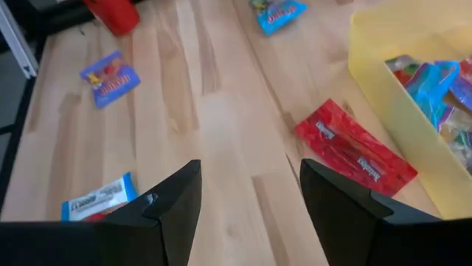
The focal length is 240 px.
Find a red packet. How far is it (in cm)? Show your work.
Position in the image: (352, 152)
Edges: (310, 116), (398, 189)
Apparent size = √((398 − 310)² + (189 − 116)²) = 114 px
Real size ≈ 10.8 cm
Depth = focal length × real size ÷ apparent size = 240 × 10.8 ÷ 114 = 22.7 cm
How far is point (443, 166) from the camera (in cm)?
18.1
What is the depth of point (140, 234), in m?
0.05
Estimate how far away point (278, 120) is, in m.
0.28
